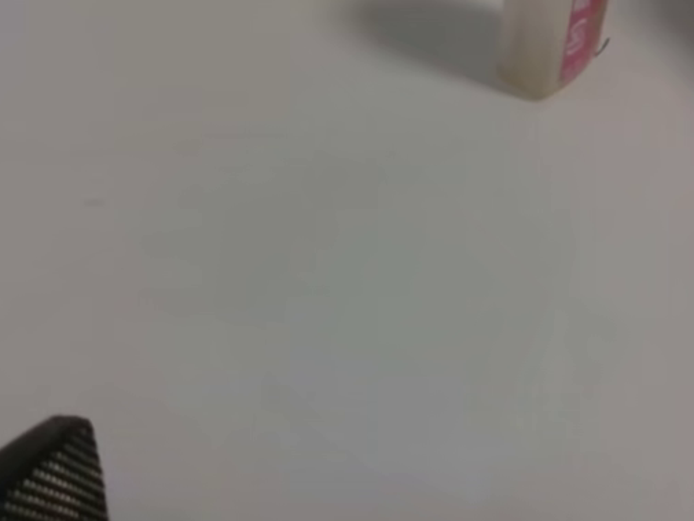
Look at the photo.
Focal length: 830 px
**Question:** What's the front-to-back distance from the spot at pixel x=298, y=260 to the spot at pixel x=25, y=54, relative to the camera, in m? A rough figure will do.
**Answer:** ~0.13 m.

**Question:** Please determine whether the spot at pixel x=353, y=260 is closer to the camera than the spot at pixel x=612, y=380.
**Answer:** No.

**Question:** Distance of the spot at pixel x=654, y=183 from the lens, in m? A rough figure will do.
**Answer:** ~0.42 m.

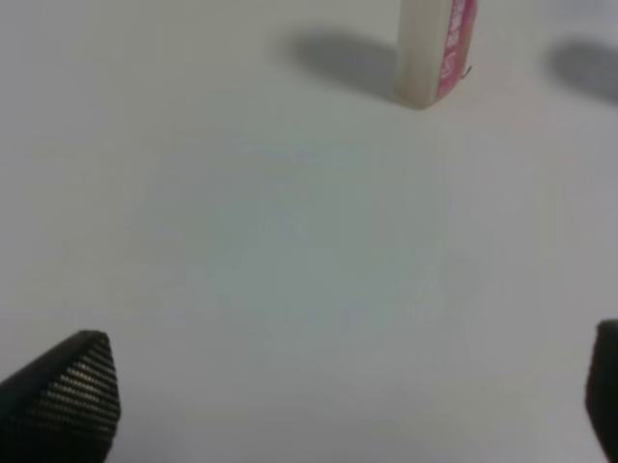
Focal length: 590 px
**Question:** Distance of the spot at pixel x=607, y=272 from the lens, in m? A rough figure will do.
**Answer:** ~0.37 m.

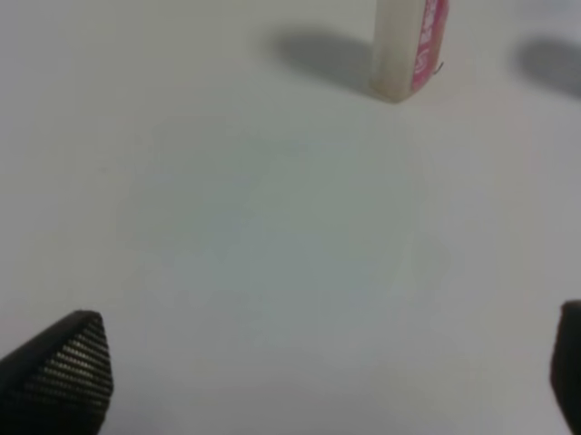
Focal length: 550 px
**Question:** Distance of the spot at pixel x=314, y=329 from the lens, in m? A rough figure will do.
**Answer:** ~0.34 m.

